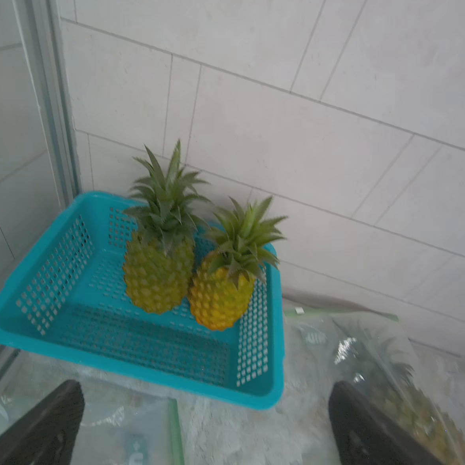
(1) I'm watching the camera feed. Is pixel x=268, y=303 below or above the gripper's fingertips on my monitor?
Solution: above
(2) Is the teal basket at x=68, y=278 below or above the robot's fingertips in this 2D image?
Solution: above
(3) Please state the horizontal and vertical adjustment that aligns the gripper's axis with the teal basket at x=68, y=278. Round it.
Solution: 8in to the left, 6in down
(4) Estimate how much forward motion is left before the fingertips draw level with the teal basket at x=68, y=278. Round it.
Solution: 11in
